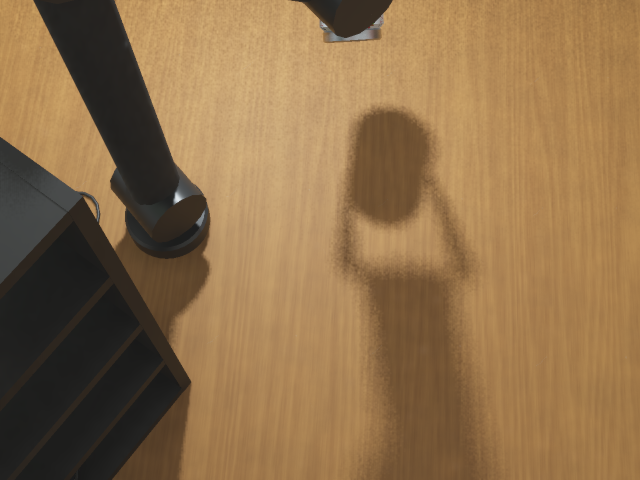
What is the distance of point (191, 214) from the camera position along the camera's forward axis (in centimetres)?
119.9

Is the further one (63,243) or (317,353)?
(317,353)

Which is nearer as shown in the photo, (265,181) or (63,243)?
(63,243)

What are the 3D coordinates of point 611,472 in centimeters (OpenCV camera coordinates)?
(37.1, 29.6, 113.6)

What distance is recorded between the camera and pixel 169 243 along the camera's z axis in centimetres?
123.3

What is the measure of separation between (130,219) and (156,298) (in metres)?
0.12

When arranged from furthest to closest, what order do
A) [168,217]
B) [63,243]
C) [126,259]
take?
[126,259] → [168,217] → [63,243]

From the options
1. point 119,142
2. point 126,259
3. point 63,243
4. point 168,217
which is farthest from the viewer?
point 126,259

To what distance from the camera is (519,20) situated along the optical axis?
4.643ft

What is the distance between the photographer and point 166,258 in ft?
4.12

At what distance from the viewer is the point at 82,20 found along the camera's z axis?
802mm

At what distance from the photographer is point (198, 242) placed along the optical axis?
1257 mm

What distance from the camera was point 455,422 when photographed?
3.820ft

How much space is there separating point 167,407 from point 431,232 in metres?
0.44

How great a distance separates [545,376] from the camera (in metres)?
1.19

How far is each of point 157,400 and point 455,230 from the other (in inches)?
18.68

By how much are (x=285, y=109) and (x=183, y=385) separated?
1.475ft

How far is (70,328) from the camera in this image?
2.590ft

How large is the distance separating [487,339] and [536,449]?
6.15 inches

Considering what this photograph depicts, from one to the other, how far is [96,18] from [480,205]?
26.08 inches

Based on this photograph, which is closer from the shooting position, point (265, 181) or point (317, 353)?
point (317, 353)

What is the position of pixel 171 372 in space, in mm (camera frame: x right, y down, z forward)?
(-182, 163, 1096)

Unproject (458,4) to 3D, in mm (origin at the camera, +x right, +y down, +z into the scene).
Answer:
(222, -377, 1429)
